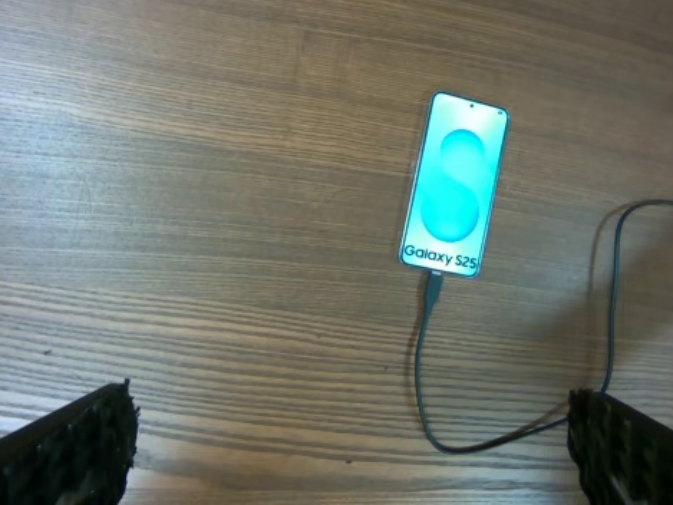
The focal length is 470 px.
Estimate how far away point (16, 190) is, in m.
0.333
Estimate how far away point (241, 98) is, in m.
0.360
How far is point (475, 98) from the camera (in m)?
0.397
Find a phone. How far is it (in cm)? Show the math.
Position in the image: (444, 234)
Opposite edges: (437, 271), (472, 101)
Span in pixels = √((472 − 437)² + (271 − 101)²) = 174 px
Physical span ≈ 14.5 cm
Depth = focal length × physical span / span in pixels = 470 × 14.5 / 174 = 39.2 cm
